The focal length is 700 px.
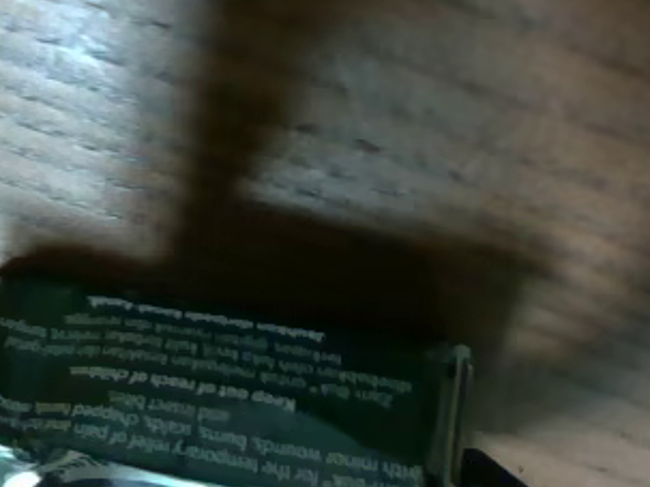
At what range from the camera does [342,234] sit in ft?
0.249

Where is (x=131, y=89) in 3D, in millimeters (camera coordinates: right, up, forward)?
(-18, 15, 65)

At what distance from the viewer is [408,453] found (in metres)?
0.075

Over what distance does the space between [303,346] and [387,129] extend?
2.9 centimetres

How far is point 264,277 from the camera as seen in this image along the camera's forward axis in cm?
8.2

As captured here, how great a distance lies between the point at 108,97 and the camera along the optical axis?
66mm

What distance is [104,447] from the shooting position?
0.242 ft

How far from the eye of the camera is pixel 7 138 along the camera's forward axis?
7.0cm

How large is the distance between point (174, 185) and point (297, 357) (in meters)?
0.025

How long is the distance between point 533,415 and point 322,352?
3.3 centimetres

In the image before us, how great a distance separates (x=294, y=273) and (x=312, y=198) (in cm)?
1.2

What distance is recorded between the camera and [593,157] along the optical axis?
66 millimetres

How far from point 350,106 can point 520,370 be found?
44 mm

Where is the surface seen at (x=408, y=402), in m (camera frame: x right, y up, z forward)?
(0.009, -0.018, 0.079)

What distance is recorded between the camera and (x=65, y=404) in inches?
3.01

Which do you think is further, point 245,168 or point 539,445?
point 539,445

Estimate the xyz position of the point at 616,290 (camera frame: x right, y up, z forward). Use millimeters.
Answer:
(30, -5, 78)

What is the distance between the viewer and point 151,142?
0.227ft

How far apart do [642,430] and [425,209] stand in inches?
1.89

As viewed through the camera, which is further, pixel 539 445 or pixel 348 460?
pixel 539 445

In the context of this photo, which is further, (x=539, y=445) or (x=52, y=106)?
(x=539, y=445)
